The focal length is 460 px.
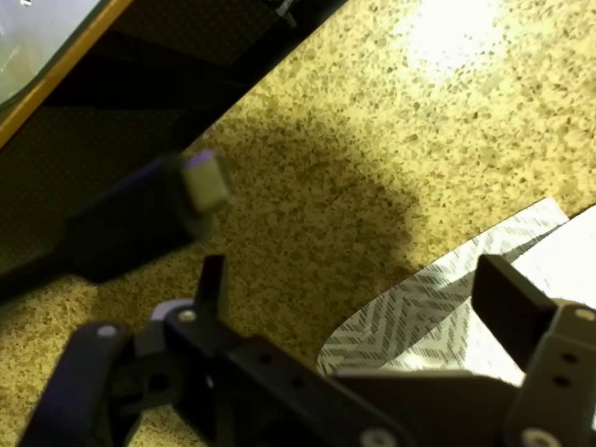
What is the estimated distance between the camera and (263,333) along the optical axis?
1.033 ft

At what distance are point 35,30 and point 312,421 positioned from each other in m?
0.294

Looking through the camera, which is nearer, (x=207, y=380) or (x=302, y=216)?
(x=207, y=380)

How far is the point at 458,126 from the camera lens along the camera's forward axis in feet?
0.886

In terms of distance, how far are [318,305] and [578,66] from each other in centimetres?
20.1

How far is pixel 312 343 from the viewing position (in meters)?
0.312

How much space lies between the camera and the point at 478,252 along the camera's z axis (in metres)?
0.285

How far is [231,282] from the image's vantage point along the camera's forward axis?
0.309 meters

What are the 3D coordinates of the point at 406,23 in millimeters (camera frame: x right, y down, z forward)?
(60, -112, 261)

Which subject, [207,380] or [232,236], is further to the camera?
[232,236]

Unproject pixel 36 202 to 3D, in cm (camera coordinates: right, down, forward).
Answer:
(-76.7, -6.3, 128.8)

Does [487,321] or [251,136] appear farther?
[251,136]

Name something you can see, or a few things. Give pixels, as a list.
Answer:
- black cable plug [132,220]

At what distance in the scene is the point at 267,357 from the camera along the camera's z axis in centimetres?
9.2

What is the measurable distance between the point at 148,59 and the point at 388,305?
0.423 meters

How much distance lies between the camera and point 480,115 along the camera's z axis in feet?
0.877

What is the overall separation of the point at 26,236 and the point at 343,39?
1362 millimetres

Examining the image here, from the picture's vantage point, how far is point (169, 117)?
1171mm
